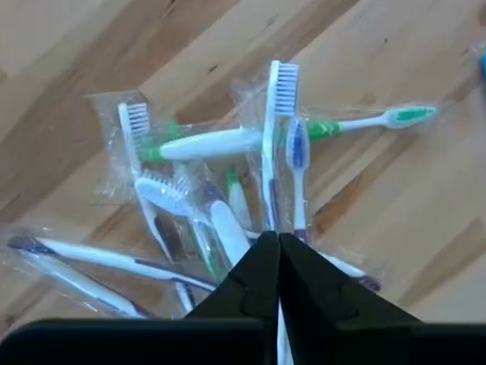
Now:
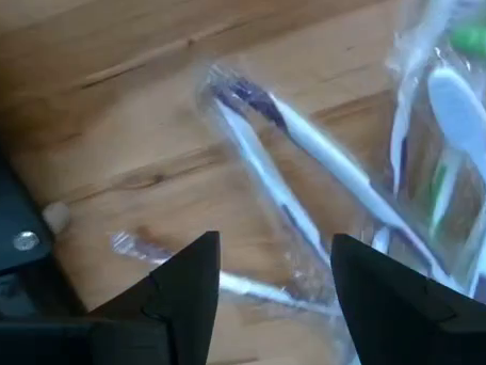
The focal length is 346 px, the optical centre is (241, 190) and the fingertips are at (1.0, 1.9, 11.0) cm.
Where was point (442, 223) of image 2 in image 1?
[212, 261]
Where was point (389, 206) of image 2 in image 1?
[157, 268]
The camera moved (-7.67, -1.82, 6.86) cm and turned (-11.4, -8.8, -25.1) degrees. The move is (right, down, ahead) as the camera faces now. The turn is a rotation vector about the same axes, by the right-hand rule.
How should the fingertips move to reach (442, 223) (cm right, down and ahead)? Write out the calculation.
In image 1: (212, 261)
Lens distortion: small
With the camera's turn undone = (212, 261) rotated by (11.4, 8.8, 25.1) degrees = (252, 186)
Parallax in x = 252 - 442 = -190 px
Pixels from centre = 252 - 241 = 11 px
Depth = (focal length · move right - pixels from centre · move ahead) / parallax = (346 · (-7.67) - 11 · 6.86) / (-190) = (-2653.82 - 75.46) / (-190) = -2729.28 / (-190) = 14.4 cm
Right of the camera = (x - centre x) · depth / focal length = (442 - 241) · 14.4 / 346 = 8.4 cm
Down from the camera = (y - centre y) · depth / focal length = (223 - 190) · 14.4 / 346 = 1.4 cm
From the fingertips = (right, down, depth) - fingertips = (8.4, 1.4, 14.4) - (1.0, 1.9, 11.0) = (7.4, -0.5, 3.4) cm
Is that point where the fingertips would close? no
